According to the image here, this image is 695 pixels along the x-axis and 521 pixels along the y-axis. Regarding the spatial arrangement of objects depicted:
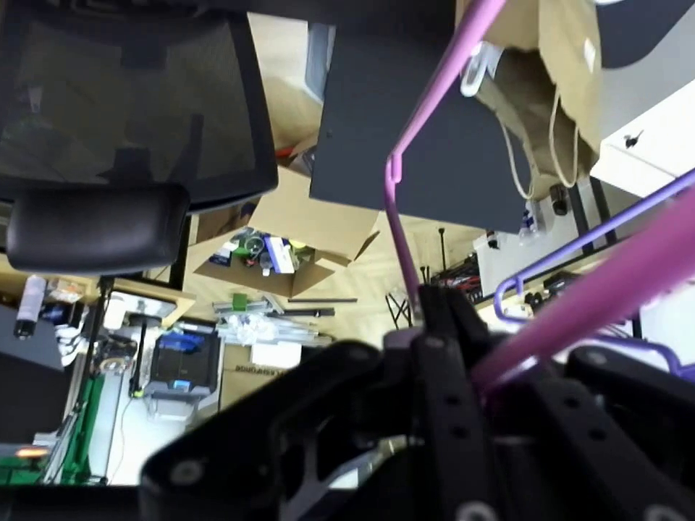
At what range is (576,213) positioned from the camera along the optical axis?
2230mm

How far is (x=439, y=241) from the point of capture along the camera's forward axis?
3.227 meters

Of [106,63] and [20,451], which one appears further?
[20,451]

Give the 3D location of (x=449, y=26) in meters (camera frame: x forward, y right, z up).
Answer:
(0.897, 0.172, 0.394)

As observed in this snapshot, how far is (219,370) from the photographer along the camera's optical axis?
4.505 metres

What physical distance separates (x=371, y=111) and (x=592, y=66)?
36.6 cm

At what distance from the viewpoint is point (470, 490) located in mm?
73

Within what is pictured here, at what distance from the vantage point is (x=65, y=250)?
0.801 metres

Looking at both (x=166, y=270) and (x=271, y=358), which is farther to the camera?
(x=271, y=358)

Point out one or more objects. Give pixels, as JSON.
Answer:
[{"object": "pink clothes hanger", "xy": [641, 276]}]

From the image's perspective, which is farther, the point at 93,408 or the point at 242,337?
the point at 242,337

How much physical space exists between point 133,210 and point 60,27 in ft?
1.310

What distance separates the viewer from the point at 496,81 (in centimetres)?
80.9

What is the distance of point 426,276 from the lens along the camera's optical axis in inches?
143.21

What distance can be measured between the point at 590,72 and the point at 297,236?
5.325ft

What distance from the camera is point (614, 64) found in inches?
39.03

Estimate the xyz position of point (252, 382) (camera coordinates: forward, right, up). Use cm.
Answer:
(463.6, -83.3, -106.8)

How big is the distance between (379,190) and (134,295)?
1.191 metres
